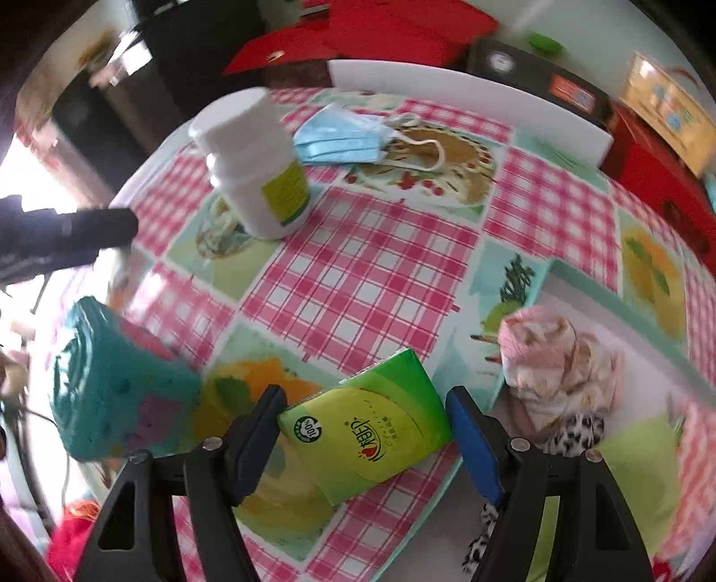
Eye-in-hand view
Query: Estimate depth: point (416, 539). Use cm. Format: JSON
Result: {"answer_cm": 10.3}
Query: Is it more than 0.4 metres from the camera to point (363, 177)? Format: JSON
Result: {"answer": false}
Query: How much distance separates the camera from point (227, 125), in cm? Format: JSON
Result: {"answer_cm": 9.5}
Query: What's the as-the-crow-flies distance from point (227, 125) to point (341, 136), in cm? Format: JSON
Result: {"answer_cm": 12.1}
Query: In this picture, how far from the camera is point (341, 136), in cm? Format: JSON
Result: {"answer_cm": 19.1}
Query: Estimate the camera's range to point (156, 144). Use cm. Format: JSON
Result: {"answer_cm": 52.8}
